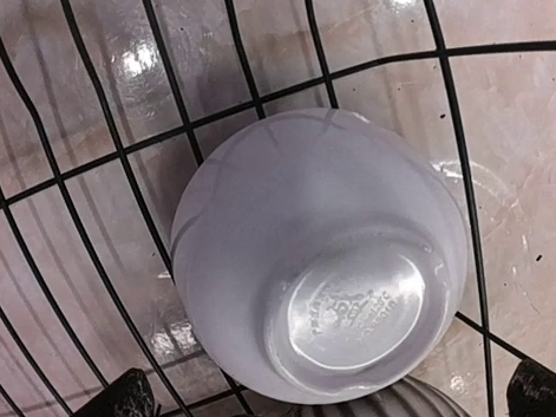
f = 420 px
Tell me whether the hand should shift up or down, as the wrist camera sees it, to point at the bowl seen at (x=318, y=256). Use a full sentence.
For the jaws to point directly at the bowl, the camera frame direction is up.

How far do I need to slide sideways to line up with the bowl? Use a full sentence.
The arm's lateral step to align the jaws with the bowl is 0.1 in to the left.

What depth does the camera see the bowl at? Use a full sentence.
From where the picture was taken, the bowl is about 4.2 in away.

